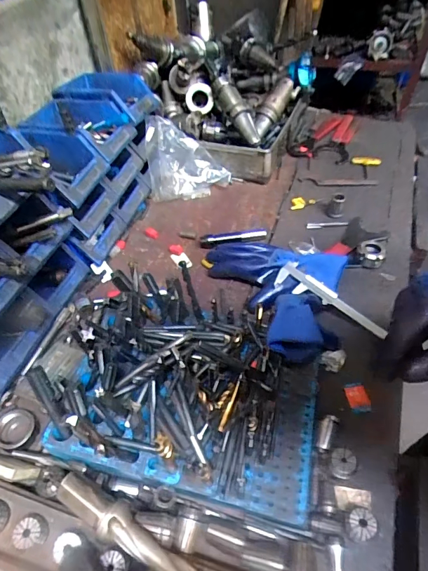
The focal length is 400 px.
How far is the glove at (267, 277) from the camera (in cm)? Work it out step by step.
Edges: (207, 271), (343, 271)
True size: about 21.8 cm
Size in the image = 343 - 207 = 136 px
Depth = focal length * true size / size in the image = 400 * 21.8 / 136 = 64.1 cm
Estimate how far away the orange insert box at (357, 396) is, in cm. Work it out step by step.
Edges: (352, 383), (363, 412)
True size: about 4.1 cm
Size in the image = sqrt((363 - 352)^2 + (412 - 383)^2) = 31 px
Depth = focal length * true size / size in the image = 400 * 4.1 / 31 = 52.9 cm
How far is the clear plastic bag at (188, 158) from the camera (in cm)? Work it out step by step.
Edges: (148, 173), (230, 173)
True size: about 16.1 cm
Size in the image = 230 - 148 = 82 px
Depth = focal length * true size / size in the image = 400 * 16.1 / 82 = 78.5 cm
